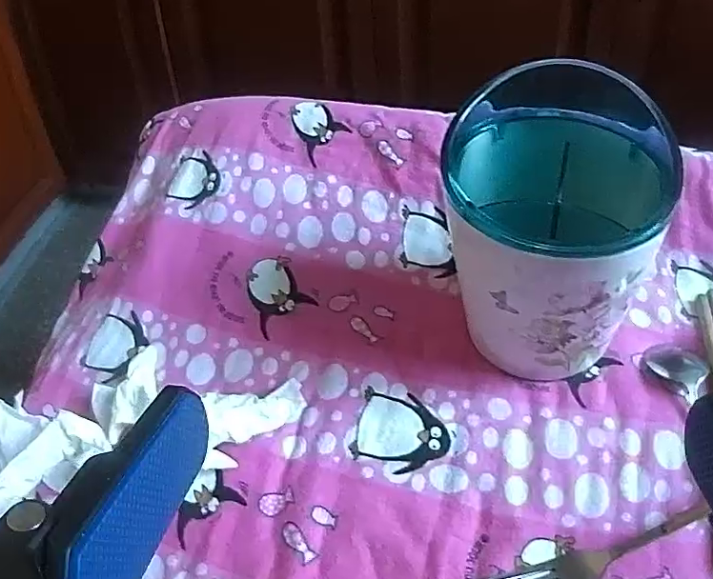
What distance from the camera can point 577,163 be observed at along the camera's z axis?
0.994ft

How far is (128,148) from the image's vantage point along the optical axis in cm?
120.2

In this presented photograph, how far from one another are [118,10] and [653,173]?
40.64 inches

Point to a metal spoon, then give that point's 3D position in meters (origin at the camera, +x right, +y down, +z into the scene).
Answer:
(679, 370), at (0.188, 0.052, 0.308)

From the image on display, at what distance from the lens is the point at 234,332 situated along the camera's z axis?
365mm

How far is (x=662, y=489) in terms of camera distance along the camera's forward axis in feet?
0.858

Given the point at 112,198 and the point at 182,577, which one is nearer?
the point at 182,577

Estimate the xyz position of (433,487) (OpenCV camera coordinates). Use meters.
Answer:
(0.036, 0.100, 0.283)

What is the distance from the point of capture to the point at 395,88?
3.224ft

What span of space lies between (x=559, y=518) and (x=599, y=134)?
0.206 meters

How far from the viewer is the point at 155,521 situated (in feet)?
0.309

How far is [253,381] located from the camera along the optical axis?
0.341 meters

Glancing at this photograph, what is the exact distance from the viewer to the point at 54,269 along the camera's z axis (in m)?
1.212

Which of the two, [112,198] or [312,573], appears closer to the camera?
[312,573]

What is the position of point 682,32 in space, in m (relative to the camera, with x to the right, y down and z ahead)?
(0.520, -0.414, 0.776)

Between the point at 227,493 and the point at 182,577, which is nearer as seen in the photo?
the point at 182,577

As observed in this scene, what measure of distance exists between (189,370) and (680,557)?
292 millimetres

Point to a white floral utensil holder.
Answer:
(558,253)

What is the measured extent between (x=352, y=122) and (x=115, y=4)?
0.796 m
